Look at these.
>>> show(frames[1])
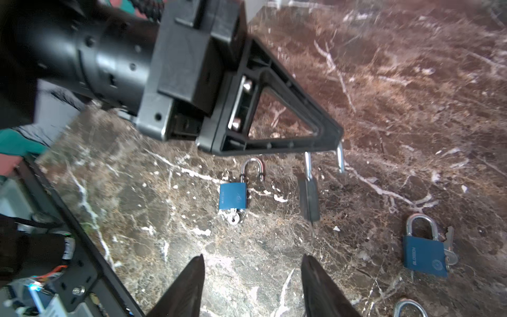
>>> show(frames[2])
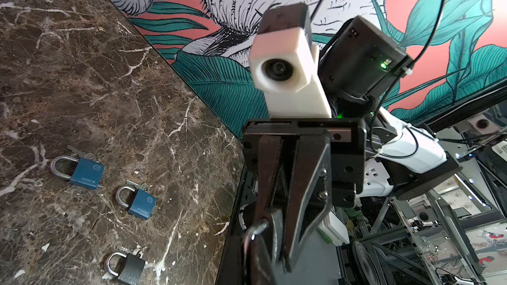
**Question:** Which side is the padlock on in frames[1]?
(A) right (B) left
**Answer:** (A) right

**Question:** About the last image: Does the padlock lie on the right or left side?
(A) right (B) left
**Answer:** (B) left

